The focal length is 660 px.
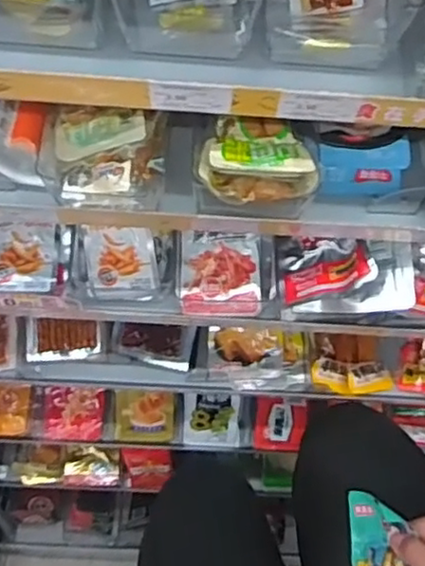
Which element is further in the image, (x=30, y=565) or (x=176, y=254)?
(x=30, y=565)

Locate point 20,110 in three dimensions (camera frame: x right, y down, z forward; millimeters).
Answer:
(-152, -136, 523)

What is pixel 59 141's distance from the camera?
1.664 ft

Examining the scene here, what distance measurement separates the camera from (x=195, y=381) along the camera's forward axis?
761mm

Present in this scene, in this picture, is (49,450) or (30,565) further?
(30,565)

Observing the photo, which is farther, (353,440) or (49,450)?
(49,450)

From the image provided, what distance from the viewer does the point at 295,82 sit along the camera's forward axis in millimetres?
442

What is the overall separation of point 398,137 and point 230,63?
0.180 m

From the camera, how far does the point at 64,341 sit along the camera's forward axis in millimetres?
762

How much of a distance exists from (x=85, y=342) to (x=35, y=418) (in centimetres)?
21.0

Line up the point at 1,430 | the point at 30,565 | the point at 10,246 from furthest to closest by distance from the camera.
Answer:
the point at 30,565
the point at 1,430
the point at 10,246

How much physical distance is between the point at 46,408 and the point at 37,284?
12.92 inches

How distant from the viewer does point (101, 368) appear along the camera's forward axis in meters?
0.775

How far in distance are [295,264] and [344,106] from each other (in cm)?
22.6

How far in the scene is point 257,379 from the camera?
76.8 cm

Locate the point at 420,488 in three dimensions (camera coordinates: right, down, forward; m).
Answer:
(0.237, 0.234, 0.751)

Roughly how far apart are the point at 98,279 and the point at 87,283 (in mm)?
11

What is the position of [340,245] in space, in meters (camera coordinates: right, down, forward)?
(0.118, -0.035, 0.609)

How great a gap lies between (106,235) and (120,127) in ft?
0.481

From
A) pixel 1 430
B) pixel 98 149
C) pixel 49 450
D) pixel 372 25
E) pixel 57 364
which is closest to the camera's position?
pixel 372 25

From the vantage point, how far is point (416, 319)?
63.2cm

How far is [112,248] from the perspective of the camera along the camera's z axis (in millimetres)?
622

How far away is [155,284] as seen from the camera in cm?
63.2
